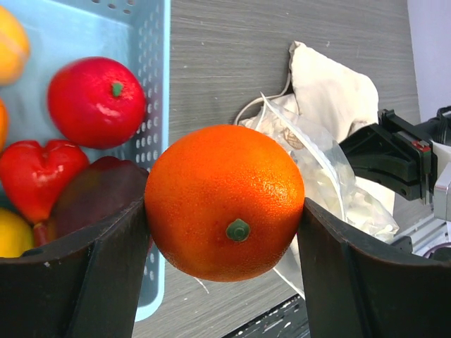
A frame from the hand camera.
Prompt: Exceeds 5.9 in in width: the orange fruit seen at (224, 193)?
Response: no

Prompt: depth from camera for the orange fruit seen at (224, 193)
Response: 11.0 cm

